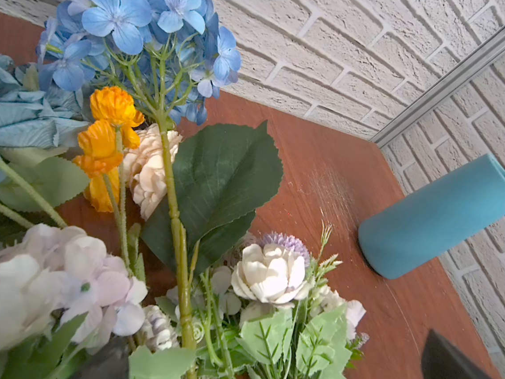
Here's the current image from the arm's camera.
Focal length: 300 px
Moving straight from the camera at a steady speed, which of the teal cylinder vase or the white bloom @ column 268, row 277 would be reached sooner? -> the white bloom
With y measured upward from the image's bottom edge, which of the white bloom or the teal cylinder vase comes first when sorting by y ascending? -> the white bloom
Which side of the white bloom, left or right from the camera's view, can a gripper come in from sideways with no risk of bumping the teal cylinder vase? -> left
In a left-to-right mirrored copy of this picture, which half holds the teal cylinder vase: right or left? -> left
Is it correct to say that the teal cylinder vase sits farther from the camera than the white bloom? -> yes
